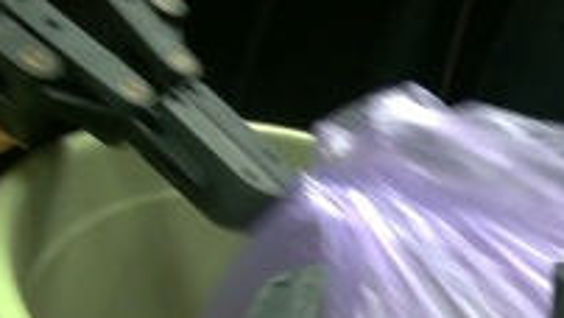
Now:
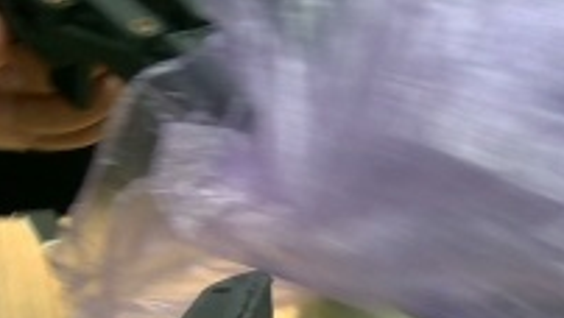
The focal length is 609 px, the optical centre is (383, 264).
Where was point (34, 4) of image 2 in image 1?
moved
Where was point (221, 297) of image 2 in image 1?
on the gripper
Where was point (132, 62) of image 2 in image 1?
moved
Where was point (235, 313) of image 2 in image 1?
on the gripper
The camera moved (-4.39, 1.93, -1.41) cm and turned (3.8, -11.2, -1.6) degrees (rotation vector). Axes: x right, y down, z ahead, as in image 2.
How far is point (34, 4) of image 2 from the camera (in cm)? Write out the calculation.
Match in image 1: it moved, so can't triangulate
Depth ≈ 16.0 cm
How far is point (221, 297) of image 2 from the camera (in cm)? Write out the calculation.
Match in image 1: it moves with the camera, so can't triangulate
Depth ≈ 8.9 cm
